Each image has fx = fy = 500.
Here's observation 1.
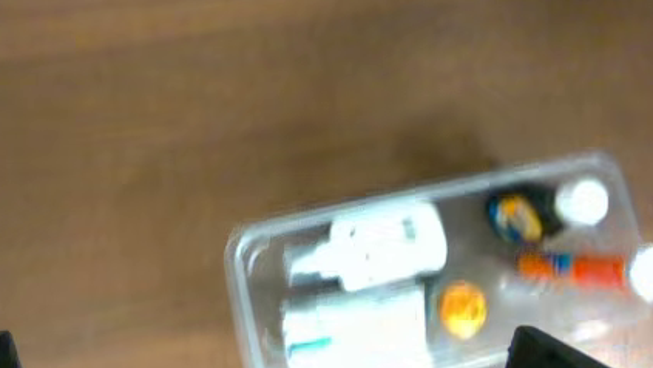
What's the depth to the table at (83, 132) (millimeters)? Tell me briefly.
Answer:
Its depth is about 438 mm.
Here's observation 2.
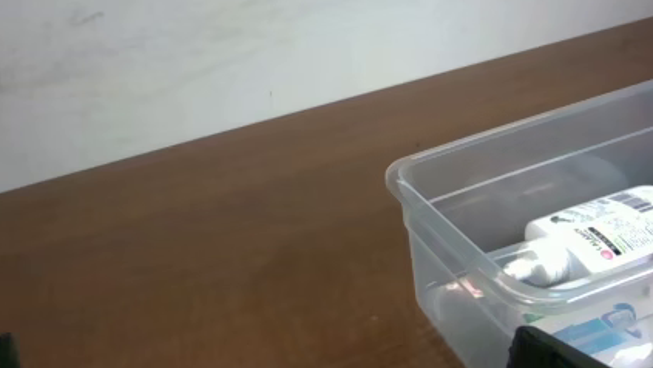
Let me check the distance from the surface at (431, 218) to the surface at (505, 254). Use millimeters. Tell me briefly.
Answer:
It's about 101 mm.
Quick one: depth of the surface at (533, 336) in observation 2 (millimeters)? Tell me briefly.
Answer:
Roughly 93 mm from the viewpoint.
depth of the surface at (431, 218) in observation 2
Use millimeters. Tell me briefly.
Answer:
About 255 mm from the camera.
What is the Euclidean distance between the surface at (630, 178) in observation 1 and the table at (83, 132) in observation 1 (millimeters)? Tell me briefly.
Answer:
Approximately 542 mm.
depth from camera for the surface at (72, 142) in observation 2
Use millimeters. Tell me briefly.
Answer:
Somewhere near 569 mm.
